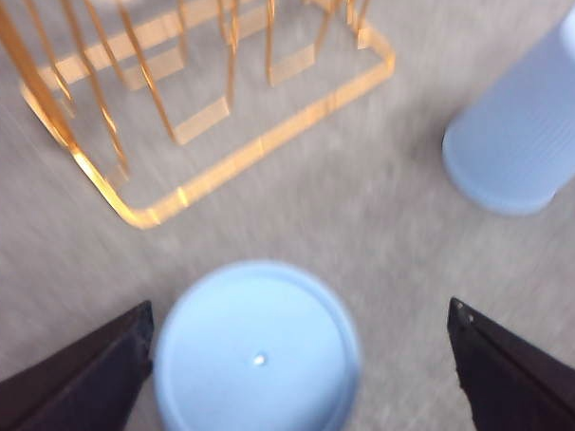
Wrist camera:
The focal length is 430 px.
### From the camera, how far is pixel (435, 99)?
Pixel (435, 99) sits about 318 millimeters away.

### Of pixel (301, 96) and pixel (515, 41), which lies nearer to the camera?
Pretty sure it's pixel (301, 96).

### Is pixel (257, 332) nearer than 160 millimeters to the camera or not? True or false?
True.

